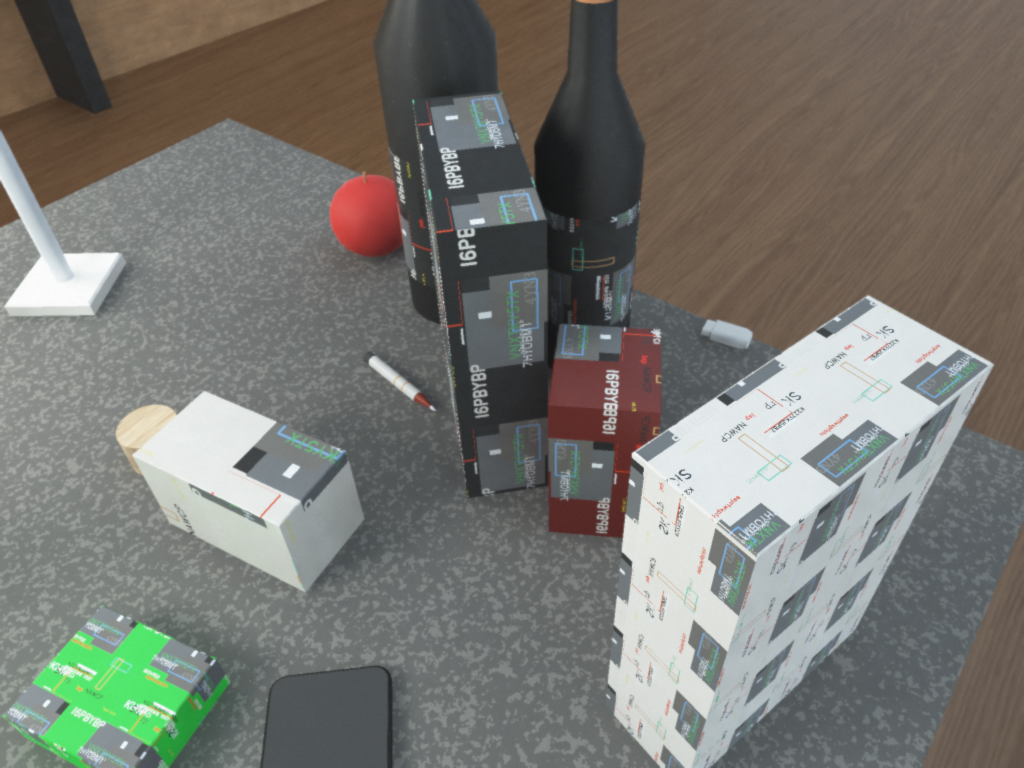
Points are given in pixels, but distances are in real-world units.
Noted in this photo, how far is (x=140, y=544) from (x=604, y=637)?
0.321 meters

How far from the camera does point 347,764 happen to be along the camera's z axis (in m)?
0.440

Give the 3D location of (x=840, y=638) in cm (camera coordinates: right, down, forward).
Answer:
(19.3, 14.9, 47.6)

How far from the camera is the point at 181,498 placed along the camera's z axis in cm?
52.5

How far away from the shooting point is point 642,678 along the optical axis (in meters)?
0.404

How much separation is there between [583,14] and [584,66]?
3.1 centimetres

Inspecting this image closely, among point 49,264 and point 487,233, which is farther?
point 49,264

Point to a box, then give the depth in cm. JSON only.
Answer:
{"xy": [599, 423], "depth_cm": 47.1}

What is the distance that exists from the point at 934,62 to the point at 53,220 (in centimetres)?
290.3

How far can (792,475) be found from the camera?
0.982 ft

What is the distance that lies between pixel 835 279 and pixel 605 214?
1587 millimetres

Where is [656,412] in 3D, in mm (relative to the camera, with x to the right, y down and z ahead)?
(82, 16, 458)

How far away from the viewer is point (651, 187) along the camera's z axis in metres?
2.286

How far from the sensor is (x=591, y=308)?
23.96 inches

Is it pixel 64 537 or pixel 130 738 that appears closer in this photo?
pixel 130 738

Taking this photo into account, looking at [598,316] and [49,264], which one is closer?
[598,316]

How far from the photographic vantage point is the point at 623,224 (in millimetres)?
566

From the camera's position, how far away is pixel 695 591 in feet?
1.051
